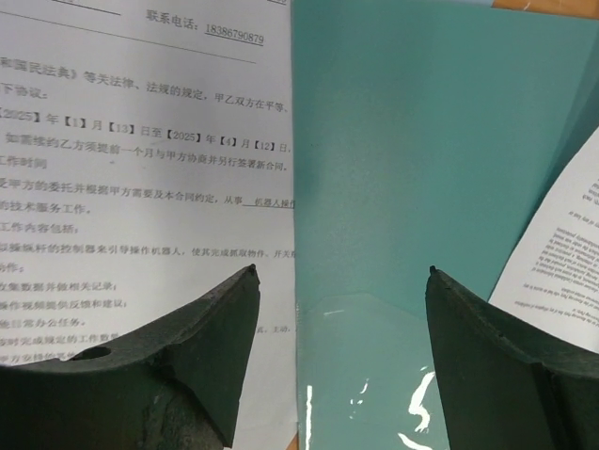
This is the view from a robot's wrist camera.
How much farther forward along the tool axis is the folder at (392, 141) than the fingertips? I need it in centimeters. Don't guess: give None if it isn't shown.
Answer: 8.4
